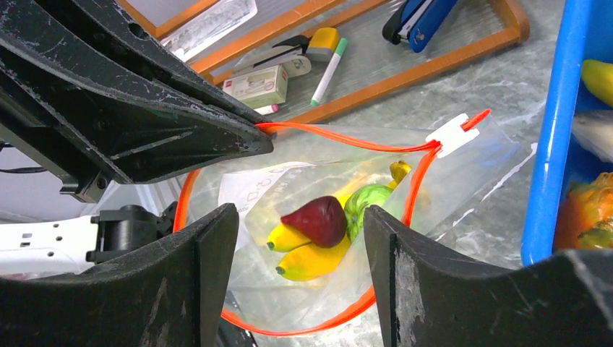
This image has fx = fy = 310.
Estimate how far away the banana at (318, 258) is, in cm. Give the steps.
Real span ≈ 7.2 cm
Endpoints: (278, 272), (348, 249)
Span in pixels = √((348 − 278)² + (272 − 249)²) = 74 px
Distance from the camera = focal length × real span / span in pixels = 310 × 7.2 / 74 = 30.2 cm
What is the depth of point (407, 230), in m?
0.104
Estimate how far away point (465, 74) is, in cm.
41.7
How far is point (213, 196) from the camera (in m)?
0.534
